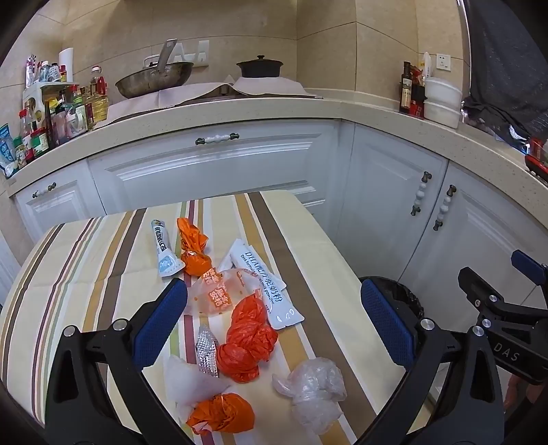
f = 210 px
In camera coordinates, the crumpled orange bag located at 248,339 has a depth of 17.4cm.
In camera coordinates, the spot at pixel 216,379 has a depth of 15.1cm.
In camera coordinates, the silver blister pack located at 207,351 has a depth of 18.2cm.
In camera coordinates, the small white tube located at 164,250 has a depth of 29.3cm.
